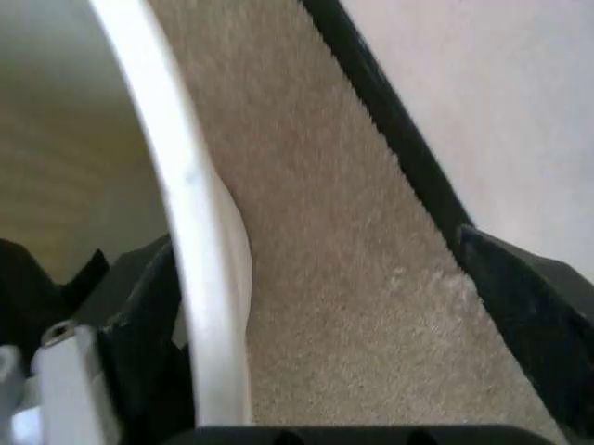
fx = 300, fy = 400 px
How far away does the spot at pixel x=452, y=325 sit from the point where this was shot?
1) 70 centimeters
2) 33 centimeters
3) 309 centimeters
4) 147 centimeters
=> 2) 33 centimeters
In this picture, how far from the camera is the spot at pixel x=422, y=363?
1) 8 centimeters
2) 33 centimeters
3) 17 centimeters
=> 2) 33 centimeters
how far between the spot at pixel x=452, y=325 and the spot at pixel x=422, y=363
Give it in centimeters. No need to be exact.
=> 5 centimeters
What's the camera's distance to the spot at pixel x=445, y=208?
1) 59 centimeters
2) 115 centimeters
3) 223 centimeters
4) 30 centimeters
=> 4) 30 centimeters
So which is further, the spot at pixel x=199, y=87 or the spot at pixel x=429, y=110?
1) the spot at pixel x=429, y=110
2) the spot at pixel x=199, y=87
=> 2) the spot at pixel x=199, y=87
